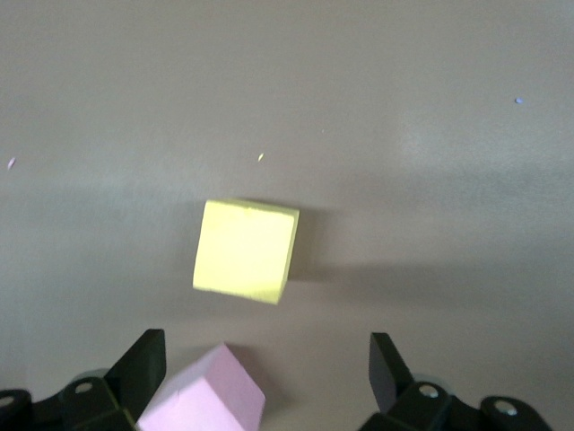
Depth of the pink cube at pixel column 204, row 396 from the viewer?
[A] 20.7 inches [B] 9.5 inches
=> [B]
which is nearer, the surface at column 208, row 255 or the surface at column 42, row 292
[A] the surface at column 42, row 292 [B] the surface at column 208, row 255
=> [B]
Measure the straight-line distance from the surface at column 224, row 312 to the pink cube at pixel column 204, row 396.
[A] 2.8 inches [B] 1.3 inches
=> [A]
Distance of the surface at column 159, row 242 from the lens?
[A] 29.2 inches [B] 7.4 inches [C] 18.5 inches [D] 11.7 inches
=> [D]
The surface at column 224, row 312 is how far from the camera?
[A] 11.7 inches [B] 8.3 inches
=> [A]
